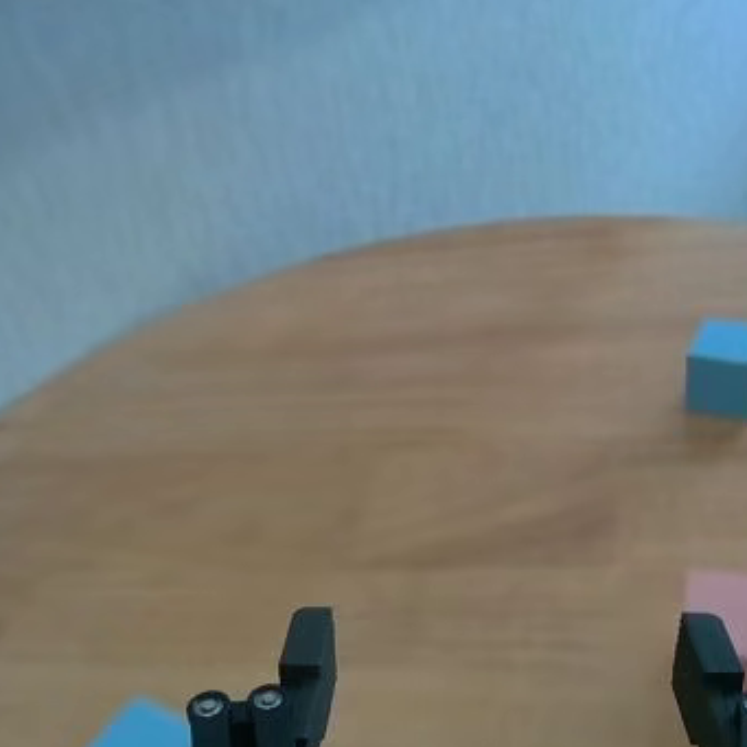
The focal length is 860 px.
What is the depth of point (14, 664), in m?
0.323
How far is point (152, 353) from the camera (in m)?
0.500
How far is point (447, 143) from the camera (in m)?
0.739
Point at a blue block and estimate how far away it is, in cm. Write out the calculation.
Position in the image: (732, 353)
Opposite edges: (722, 415), (733, 321)
Span in the image = √((733 - 722)² + (415 - 321)²) = 95 px
Actual span ≈ 4.1 cm
Distance = focal length × actual span / span in the image = 860 × 4.1 / 95 = 37.1 cm
